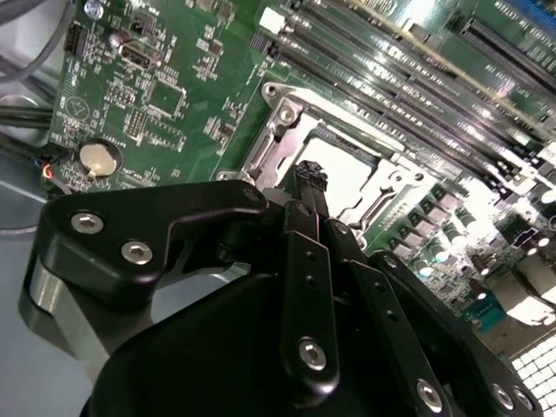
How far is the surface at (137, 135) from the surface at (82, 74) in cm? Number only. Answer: 3.9
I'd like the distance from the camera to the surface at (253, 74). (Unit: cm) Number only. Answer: 16.7
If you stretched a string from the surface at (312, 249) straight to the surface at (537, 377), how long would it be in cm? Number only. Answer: 19.7
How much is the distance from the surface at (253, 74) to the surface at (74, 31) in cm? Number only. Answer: 8.4
